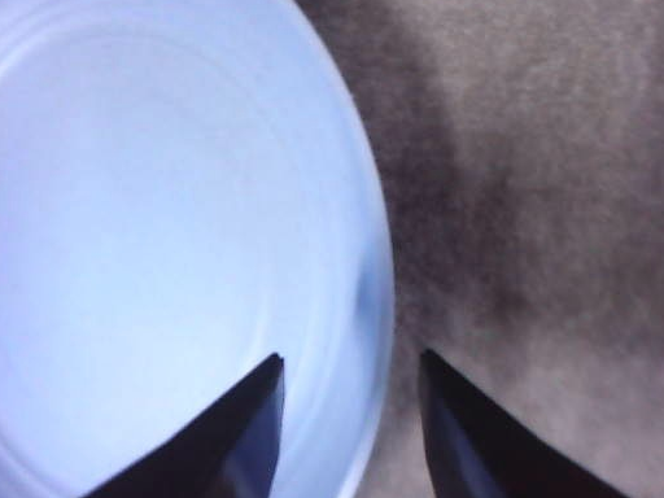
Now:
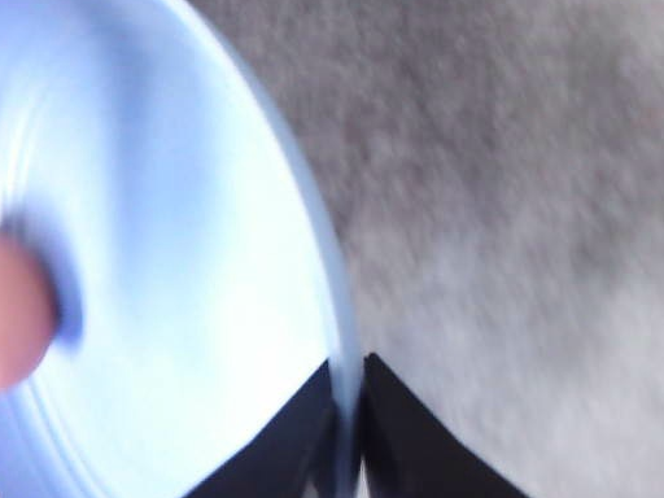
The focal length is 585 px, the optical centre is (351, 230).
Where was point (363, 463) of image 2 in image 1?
on the gripper
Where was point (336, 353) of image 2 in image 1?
moved
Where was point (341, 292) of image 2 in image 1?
moved
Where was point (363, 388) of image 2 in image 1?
on the gripper
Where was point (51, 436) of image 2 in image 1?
out of view
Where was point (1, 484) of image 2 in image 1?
out of view
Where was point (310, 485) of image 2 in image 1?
on the gripper
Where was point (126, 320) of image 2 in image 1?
out of view
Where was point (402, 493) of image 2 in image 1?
on the gripper
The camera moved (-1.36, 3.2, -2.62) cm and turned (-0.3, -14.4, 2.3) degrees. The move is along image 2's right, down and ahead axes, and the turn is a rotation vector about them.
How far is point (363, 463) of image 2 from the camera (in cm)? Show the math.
Same point in image 1: it moves with the camera, so can't triangulate
Depth by eye ≈ 10.8 cm
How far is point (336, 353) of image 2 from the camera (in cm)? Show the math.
Same point in image 1: it moved, so can't triangulate
Depth by eye ≈ 9.8 cm
